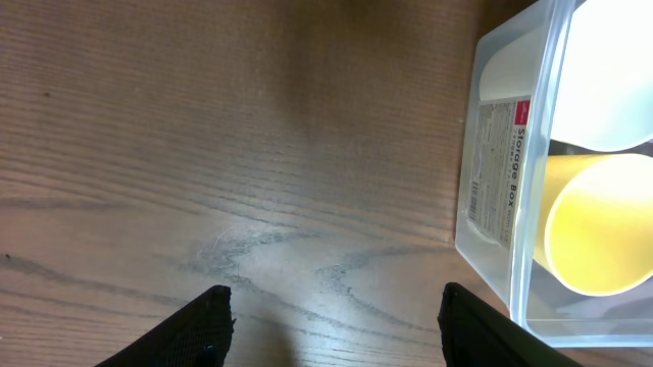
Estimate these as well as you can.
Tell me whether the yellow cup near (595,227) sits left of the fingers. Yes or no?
no
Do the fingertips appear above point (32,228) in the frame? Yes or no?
no
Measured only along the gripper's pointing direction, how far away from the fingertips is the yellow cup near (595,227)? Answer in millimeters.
97
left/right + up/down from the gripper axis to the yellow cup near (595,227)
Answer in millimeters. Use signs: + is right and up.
(162, -39)
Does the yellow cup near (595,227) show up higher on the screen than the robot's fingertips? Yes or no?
yes
